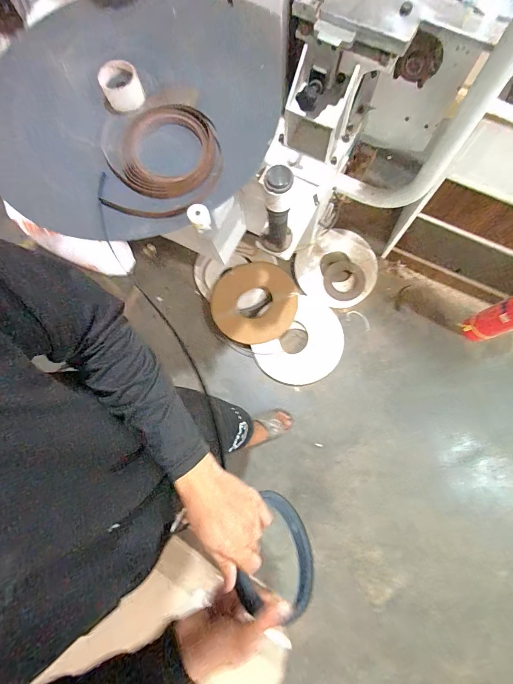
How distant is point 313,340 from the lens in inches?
60.18

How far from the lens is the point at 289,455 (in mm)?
1511

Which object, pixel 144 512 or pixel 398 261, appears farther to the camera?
pixel 398 261

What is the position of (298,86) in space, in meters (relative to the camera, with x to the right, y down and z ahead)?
(0.117, -0.699, 0.877)

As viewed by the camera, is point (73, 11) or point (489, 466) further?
point (489, 466)

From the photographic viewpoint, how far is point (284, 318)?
154.2cm

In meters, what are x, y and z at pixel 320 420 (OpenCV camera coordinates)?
(0.300, 0.372, 1.501)

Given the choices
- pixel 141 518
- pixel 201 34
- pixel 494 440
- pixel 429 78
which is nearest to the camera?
pixel 141 518

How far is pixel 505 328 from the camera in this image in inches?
52.42

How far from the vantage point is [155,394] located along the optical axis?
0.449m

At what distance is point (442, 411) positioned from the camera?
148.6 cm

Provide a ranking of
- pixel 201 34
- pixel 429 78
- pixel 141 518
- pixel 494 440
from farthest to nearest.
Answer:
pixel 494 440 → pixel 429 78 → pixel 201 34 → pixel 141 518

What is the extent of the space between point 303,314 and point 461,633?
59.18 inches

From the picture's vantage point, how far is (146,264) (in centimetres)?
165.8

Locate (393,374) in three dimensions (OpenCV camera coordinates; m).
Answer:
(0.652, 0.154, 1.514)

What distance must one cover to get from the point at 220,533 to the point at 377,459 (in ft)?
4.010

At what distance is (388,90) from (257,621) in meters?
1.324

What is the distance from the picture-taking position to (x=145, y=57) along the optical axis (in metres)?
0.795

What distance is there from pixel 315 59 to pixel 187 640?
1192 mm

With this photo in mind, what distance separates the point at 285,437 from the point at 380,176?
1223 millimetres

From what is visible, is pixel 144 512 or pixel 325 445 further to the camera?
pixel 325 445

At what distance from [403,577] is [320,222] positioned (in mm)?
1492

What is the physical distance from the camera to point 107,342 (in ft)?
1.391
